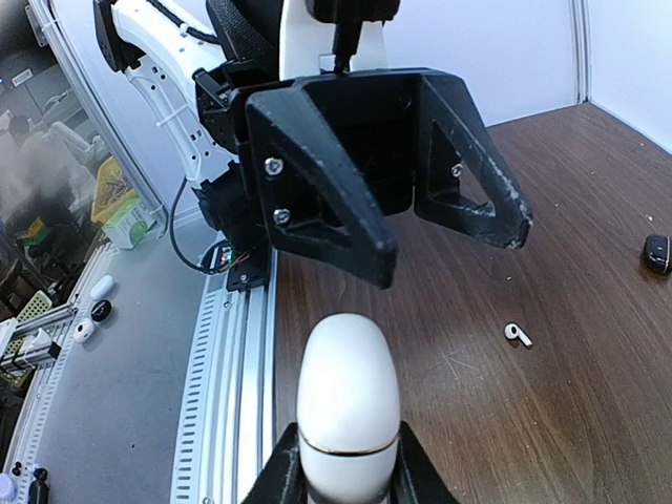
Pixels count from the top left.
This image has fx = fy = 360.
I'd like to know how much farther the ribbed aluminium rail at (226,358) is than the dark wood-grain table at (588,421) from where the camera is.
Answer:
Approx. 183 millimetres.
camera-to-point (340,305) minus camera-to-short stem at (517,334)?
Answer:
Approx. 112 millimetres.
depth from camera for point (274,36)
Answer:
Approx. 170 millimetres.
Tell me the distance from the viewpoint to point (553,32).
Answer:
Approx. 562 millimetres.
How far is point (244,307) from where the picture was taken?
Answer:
Approx. 480 millimetres.
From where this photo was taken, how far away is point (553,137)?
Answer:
Approx. 550 millimetres.
